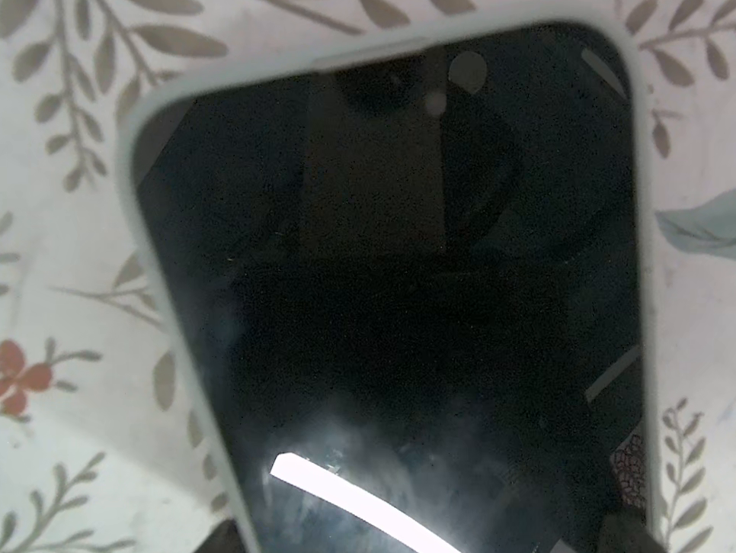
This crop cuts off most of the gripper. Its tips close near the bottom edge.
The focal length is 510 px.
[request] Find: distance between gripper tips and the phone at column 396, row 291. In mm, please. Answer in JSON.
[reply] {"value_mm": 48}
